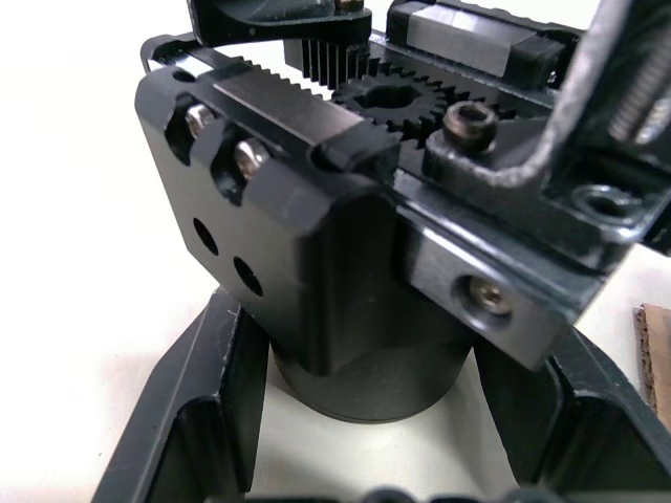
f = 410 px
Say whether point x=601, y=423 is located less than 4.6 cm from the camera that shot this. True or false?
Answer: false
